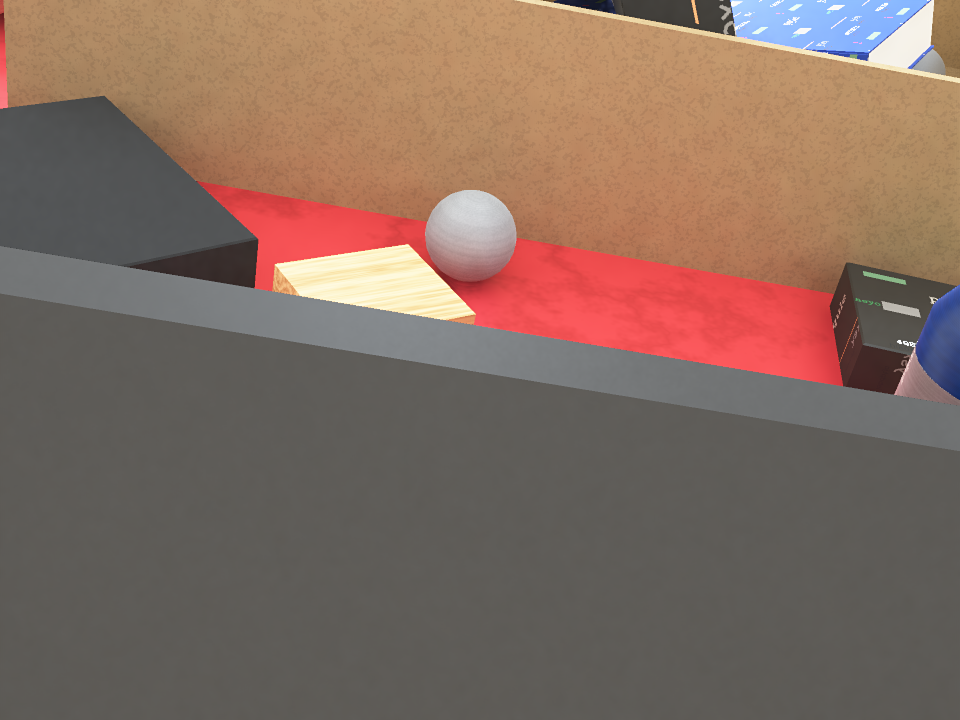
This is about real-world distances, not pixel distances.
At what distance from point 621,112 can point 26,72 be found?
287 millimetres

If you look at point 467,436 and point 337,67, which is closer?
point 467,436

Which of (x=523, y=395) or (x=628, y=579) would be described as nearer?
(x=523, y=395)

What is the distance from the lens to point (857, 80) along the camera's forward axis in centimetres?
59.7

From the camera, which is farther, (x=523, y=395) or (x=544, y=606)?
(x=544, y=606)

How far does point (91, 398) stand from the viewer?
308mm

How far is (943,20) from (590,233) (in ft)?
1.572

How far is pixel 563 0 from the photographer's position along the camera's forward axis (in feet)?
2.827

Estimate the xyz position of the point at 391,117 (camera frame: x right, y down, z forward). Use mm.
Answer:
(-43, -117, 621)

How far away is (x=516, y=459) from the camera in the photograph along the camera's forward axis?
1.024 feet

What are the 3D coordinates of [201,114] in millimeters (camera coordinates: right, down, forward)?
(-136, -120, 626)

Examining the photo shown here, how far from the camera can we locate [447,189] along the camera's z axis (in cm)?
64.0

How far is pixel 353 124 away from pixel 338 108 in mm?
11

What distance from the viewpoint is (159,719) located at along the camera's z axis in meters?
0.371

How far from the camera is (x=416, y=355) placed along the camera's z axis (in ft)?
0.984

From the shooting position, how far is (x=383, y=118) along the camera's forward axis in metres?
0.621

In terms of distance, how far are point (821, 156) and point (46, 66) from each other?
37.5cm

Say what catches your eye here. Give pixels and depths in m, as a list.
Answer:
- ball [470,235]: 0.580 m
